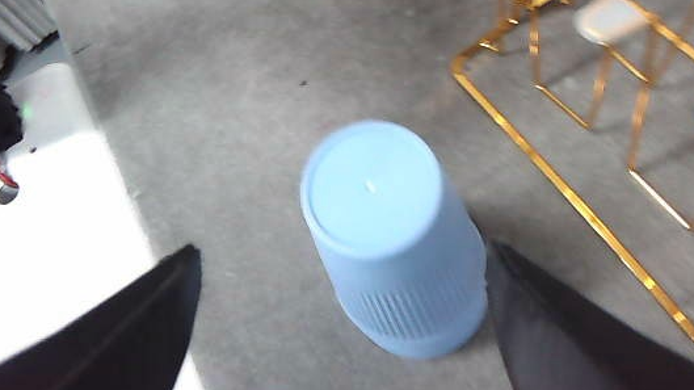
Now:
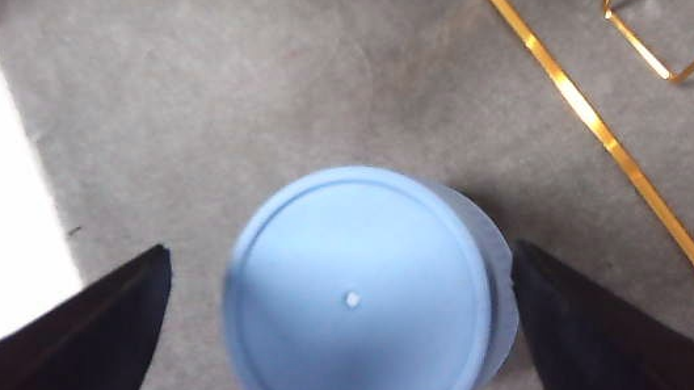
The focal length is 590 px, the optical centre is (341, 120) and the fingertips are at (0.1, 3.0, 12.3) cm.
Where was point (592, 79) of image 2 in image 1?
[534, 132]
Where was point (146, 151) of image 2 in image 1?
[217, 199]
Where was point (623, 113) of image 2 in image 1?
[557, 153]
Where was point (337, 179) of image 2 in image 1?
[354, 132]
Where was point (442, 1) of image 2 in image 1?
[427, 86]
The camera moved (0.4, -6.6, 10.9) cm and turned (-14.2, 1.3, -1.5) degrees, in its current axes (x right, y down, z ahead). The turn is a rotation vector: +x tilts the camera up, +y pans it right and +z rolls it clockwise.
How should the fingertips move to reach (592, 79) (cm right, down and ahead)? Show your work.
Match in image 1: (534, 132)
Lens distortion: small
Without the rotation = (534, 132) rotated by (14.2, -1.3, 1.5) degrees = (525, -11)
Disparity in y = -11 - 79 = -90 px
Pixels from centre = -11 - 120 = -131 px
Depth = (focal length * move down - pixels from centre * move ahead) / disparity = (590 * (-6.6) - (-131) * 10.9) / (-90) = (-3894 - (-1427.9)) / (-90) = -2466.1 / (-90) = 27.4 cm
Right of the camera = (x - centre x) * depth / focal length = (592 - 341) * 27.4 / 590 = 11.7 cm
Down from the camera = (y - centre y) * depth / focal length = (79 - 120) * 27.4 / 590 = -1.9 cm
From the fingertips = (right, down, depth) - fingertips = (11.7, -1.9, 27.4) - (0.1, 3.0, 12.3) = (11.6, -4.9, 15.1) cm
If I closed now, would that point be between the fingertips? no
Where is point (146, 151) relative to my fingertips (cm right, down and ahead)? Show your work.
Match in image 1: (217, 199)
Lens distortion: small
Without the rotation = (217, 199) rotated by (14.2, -1.3, 1.5) degrees = (203, 49)
Disparity in y = 49 - 151 = -102 px
Pixels from centre = 49 - 120 = -71 px
Depth = (focal length * move down - pixels from centre * move ahead) / disparity = (590 * (-6.6) - (-71) * 10.9) / (-102) = (-3894 - (-773.9)) / (-102) = -3120.1 / (-102) = 30.6 cm
Right of the camera = (x - centre x) * depth / focal length = (146 - 341) * 30.6 / 590 = -10.1 cm
Down from the camera = (y - centre y) * depth / focal length = (151 - 120) * 30.6 / 590 = 1.6 cm
From the fingertips = (right, down, depth) - fingertips = (-10.1, 1.6, 30.6) - (0.1, 3.0, 12.3) = (-10.2, -1.4, 18.3) cm
If I closed now, would that point be between the fingertips? no
